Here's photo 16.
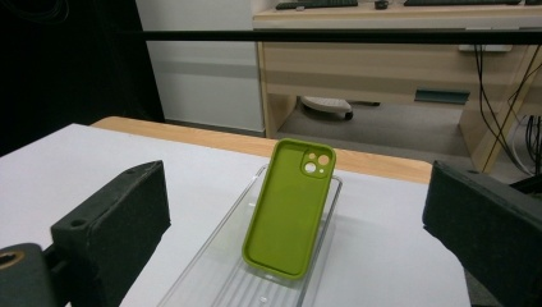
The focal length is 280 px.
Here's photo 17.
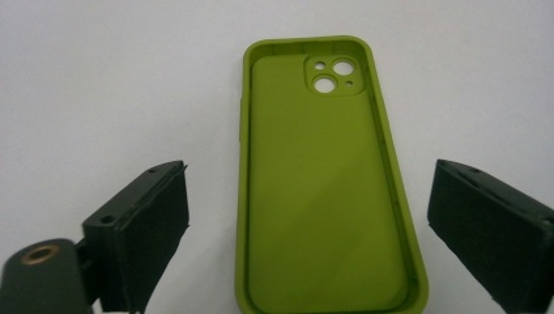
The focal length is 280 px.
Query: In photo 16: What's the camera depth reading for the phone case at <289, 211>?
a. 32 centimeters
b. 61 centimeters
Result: a
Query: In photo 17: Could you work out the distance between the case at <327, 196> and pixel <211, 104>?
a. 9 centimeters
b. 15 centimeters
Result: a
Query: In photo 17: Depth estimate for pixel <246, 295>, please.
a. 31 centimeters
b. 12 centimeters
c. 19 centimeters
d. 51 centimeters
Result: b
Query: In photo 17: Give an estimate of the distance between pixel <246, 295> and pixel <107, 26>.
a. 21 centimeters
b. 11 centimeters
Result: a
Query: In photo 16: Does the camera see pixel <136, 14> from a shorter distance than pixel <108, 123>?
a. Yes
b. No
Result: b
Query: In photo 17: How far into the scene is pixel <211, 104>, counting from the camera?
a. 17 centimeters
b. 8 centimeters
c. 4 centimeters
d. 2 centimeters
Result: a
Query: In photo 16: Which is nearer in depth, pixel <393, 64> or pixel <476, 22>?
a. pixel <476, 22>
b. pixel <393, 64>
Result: a
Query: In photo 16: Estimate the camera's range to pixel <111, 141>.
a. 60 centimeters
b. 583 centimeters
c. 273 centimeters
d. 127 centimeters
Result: a
